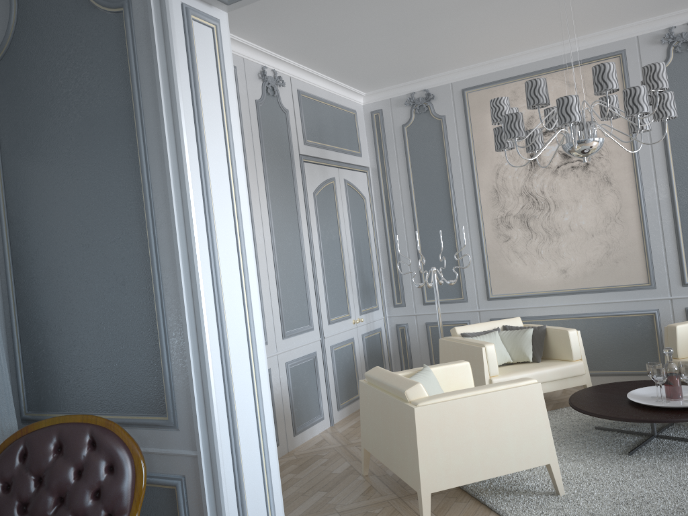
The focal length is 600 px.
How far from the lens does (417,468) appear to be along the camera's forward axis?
2632mm

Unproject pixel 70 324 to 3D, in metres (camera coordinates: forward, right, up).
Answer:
(2.19, -1.01, -0.28)

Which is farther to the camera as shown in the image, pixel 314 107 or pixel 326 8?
pixel 314 107

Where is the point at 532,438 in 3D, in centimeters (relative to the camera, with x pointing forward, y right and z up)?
(279, 88, -89)

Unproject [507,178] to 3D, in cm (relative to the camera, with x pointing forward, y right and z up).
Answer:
(502, 138, 58)

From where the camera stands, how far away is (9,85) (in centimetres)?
230

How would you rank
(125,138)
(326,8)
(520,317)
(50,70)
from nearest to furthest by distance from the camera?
(125,138), (50,70), (326,8), (520,317)

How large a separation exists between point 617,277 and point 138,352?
386cm

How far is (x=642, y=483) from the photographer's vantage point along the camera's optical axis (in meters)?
2.83

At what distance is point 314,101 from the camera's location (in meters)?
4.83

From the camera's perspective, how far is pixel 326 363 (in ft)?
14.8

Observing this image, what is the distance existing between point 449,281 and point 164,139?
3210 mm

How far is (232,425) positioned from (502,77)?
13.2 ft

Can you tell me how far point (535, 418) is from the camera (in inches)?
110

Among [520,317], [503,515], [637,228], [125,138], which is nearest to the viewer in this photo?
[125,138]

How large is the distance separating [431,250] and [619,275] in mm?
1547

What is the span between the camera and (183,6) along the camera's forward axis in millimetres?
1989

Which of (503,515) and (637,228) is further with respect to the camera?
(637,228)

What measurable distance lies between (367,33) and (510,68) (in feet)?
5.01

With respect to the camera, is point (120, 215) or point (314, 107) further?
point (314, 107)

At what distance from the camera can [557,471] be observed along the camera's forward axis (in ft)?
9.20

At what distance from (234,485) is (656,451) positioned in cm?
241

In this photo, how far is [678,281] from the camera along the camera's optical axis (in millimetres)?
4454
